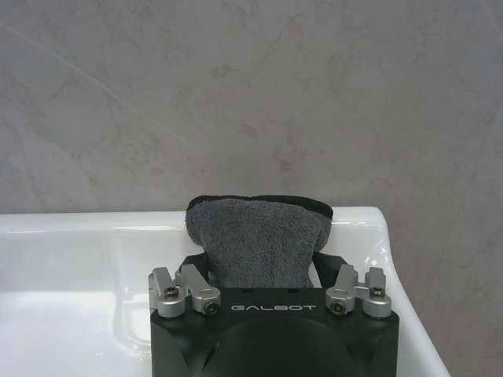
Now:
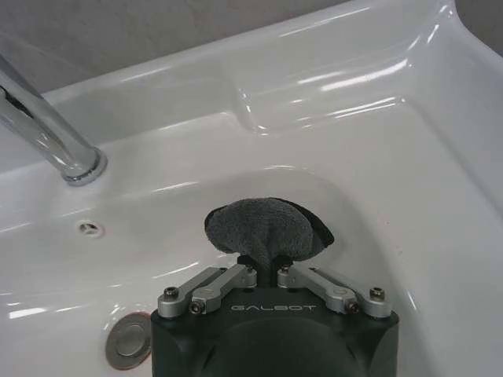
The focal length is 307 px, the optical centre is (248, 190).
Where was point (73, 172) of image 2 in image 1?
out of view
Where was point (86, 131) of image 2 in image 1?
out of view
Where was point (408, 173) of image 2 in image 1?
out of view
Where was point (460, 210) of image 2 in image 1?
out of view
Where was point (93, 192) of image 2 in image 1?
out of view
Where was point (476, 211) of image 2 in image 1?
out of view
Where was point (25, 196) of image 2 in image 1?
out of view
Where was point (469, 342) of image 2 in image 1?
out of view
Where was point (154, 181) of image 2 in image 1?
out of view
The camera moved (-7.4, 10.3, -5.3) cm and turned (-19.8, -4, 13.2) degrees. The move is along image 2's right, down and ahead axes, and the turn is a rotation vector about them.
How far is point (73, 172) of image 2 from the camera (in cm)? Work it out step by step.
Match in image 1: out of view, so can't triangulate
Depth by eye: about 30.1 cm
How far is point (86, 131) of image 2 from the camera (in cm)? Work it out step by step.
Match in image 1: out of view, so can't triangulate
Depth by eye: about 33.0 cm
